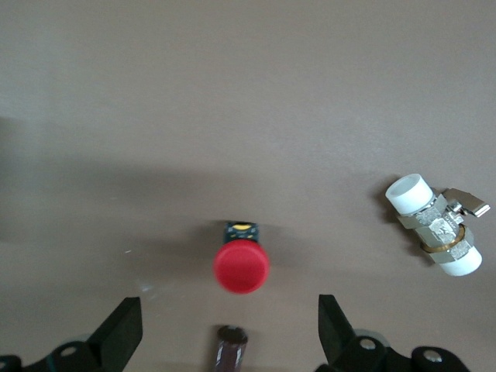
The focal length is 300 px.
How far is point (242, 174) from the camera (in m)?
0.274
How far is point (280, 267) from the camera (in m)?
0.285
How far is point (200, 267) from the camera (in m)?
0.282
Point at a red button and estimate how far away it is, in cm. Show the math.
Position in the image: (242, 265)
Opposite edges: (214, 266), (269, 266)
Apparent size = 269 − 214 = 55 px
Actual size ≈ 3.8 cm
Distance from the camera = focal length × actual size / apparent size = 300 × 3.8 / 55 = 20.7 cm
